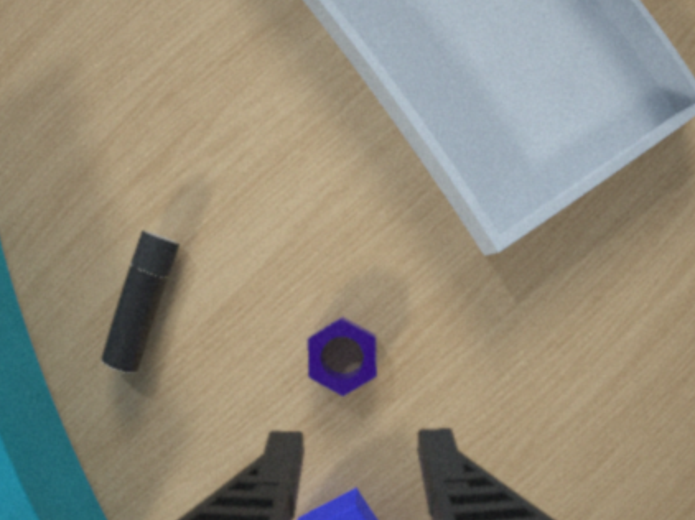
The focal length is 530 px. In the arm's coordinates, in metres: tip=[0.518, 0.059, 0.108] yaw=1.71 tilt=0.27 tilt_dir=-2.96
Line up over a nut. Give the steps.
Nut: at (336, 377)
Spot straight below the gripper: (362, 367)
Offset right in the picture: about -0.012 m
Offset up in the picture: about -0.005 m
Picture right, in the arm's axes = (cos(yaw), sin(yaw)) = (cos(1.71), sin(1.71)) = (-0.139, 0.990)
Picture up, in the arm's axes = (-sin(yaw), cos(yaw)) = (-0.990, -0.139)
Move = offset right * picture right + offset up * picture up = -0.012 * (-0.139, 0.990) + (-0.005) * (-0.990, -0.139) = (0.007, -0.011) m
New position = tip + move = (0.518, 0.059) + (0.007, -0.011) = (0.525, 0.048) m
Length of the move = sqrt(0.007^2 + (-0.011)^2) = 0.013 m
Lined up before moving (within 0.02 m)? 0.013 < 0.02, so yes
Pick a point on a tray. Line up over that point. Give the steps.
Tray: at (488, 45)
Spot straight below the gripper: (362, 367)
Offset right in the picture: about 0.070 m
Offset up in the picture: about 0.165 m
Picture right, in the arm's axes = (cos(yaw), sin(yaw)) = (cos(1.71), sin(1.71)) = (-0.139, 0.990)
Picture up, in the arm's axes = (-sin(yaw), cos(yaw)) = (-0.990, -0.139)
Move = offset right * picture right + offset up * picture up = 0.070 * (-0.139, 0.990) + 0.165 * (-0.990, -0.139) = (-0.173, 0.046) m
New position = tip + move = (0.518, 0.059) + (-0.173, 0.046) = (0.345, 0.105) m
Length of the move = sqrt((-0.173)^2 + 0.046^2) = 0.179 m
Lined up before moving (within 0.02 m)? 0.179 >= 0.02, so no
